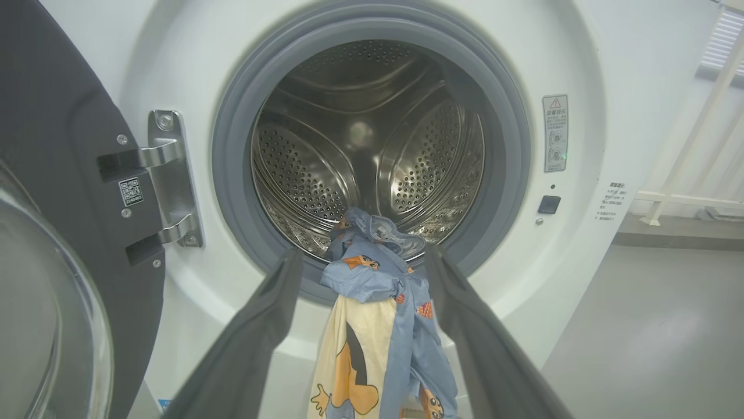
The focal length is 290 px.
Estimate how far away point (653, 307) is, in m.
0.92
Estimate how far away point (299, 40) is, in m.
0.23
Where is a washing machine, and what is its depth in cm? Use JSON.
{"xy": [350, 115], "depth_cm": 58.8}
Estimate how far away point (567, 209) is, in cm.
33.3
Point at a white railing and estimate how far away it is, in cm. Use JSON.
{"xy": [665, 196], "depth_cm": 131.9}
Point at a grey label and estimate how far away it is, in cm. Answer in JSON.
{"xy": [554, 102], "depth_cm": 27.9}
